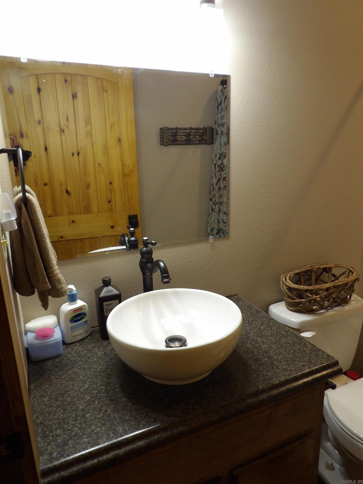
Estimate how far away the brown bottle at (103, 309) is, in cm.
116.3
